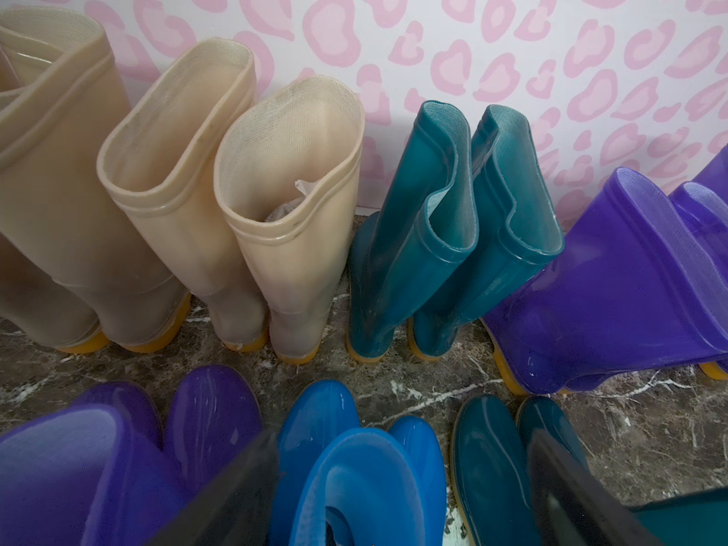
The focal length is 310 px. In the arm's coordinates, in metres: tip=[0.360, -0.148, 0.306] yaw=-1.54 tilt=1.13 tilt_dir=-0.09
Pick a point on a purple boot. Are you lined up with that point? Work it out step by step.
Purple boot: at (631, 304)
Going straight down, the gripper lands at: (383, 457)
Gap right in the image ≈ 0.227 m
Gap up in the image ≈ 0.123 m
Image right, in the arm's axes = (cos(yaw), sin(yaw)) = (cos(-1.54), sin(-1.54)) = (0.031, -1.000)
Image up, in the arm's axes = (-sin(yaw), cos(yaw)) = (1.000, 0.031)
Move = gap right · image right + gap up · image up = 0.227 · (0.031, -1.000) + 0.123 · (1.000, 0.031) = (0.130, -0.223) m
Goal = tip + move = (0.360, -0.148) + (0.130, -0.223) = (0.490, -0.371) m
Length of the move = √(0.130² + (-0.223)²) = 0.258 m
Lined up (within 0.02 m)? 0.258 ≥ 0.02, so no
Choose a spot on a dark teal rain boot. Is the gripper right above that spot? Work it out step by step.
Dark teal rain boot: at (416, 240)
Going straight down, the gripper lands at: (383, 457)
Gap right in the image ≈ 0.020 m
Gap up in the image ≈ 0.120 m
Image right, in the arm's axes = (cos(yaw), sin(yaw)) = (cos(-1.54), sin(-1.54)) = (0.031, -1.000)
Image up, in the arm's axes = (-sin(yaw), cos(yaw)) = (1.000, 0.031)
Move = gap right · image right + gap up · image up = 0.020 · (0.031, -1.000) + 0.120 · (1.000, 0.031) = (0.121, -0.016) m
Goal = tip + move = (0.360, -0.148) + (0.121, -0.016) = (0.481, -0.164) m
Length of the move = √(0.121² + (-0.016)²) = 0.122 m
Lined up (within 0.02 m)? 0.122 ≥ 0.02, so no
